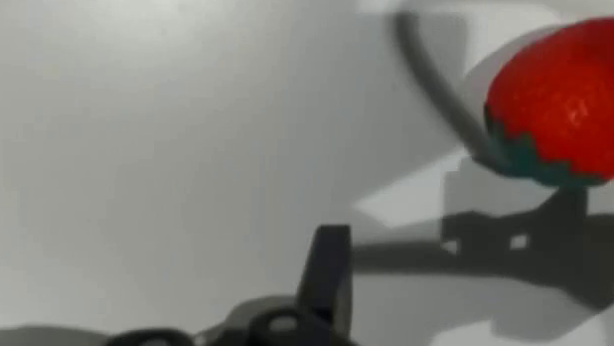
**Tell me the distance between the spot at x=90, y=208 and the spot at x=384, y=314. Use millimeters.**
105 mm

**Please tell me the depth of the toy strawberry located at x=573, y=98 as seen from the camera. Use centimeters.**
18.0 cm

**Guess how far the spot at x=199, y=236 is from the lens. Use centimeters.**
25.3 cm

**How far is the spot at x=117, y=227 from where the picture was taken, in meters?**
0.257 m

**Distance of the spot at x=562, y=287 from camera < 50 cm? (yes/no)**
yes

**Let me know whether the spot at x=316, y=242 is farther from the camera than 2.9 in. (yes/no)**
yes

